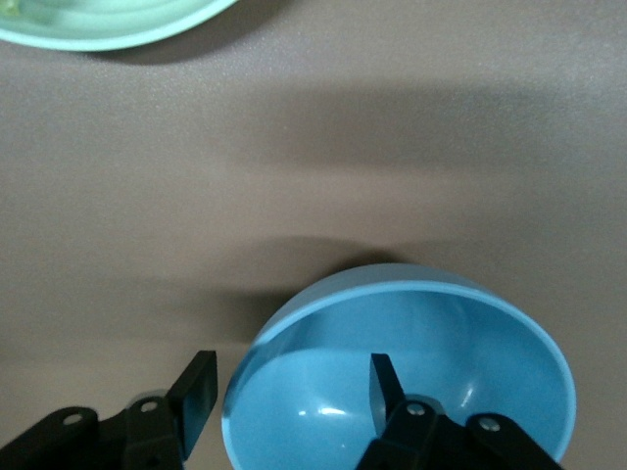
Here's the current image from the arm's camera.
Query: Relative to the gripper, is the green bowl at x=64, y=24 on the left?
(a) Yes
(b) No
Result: a
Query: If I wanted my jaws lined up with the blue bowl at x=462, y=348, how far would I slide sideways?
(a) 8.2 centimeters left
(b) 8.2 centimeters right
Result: b
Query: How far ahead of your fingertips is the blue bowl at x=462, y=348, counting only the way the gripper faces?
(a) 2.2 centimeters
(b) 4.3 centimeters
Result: a
